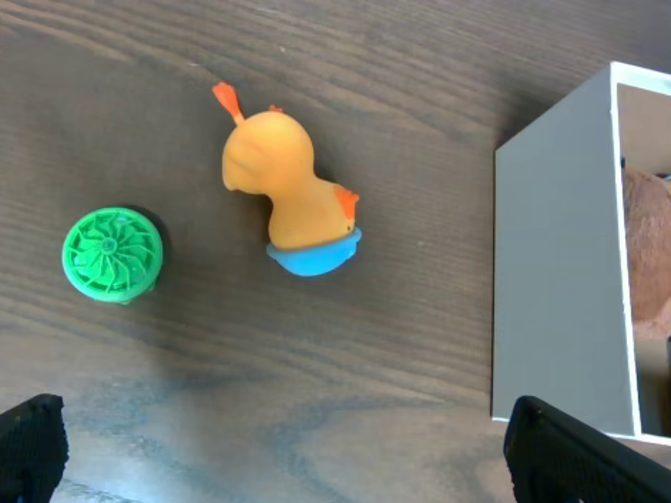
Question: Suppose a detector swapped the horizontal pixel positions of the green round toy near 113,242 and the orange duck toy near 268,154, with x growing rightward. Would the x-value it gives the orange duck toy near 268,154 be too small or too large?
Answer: Too small

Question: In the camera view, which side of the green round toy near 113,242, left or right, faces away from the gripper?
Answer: Left

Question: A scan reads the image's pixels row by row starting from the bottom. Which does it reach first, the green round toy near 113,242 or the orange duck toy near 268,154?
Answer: The green round toy

